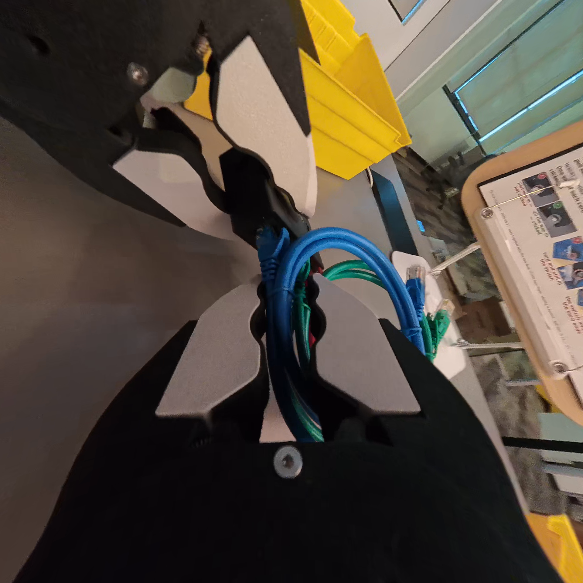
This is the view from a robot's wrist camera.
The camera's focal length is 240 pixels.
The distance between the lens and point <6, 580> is 10 centimeters.
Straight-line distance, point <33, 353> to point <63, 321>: 2 centimeters.
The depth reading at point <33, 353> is 12 centimeters.
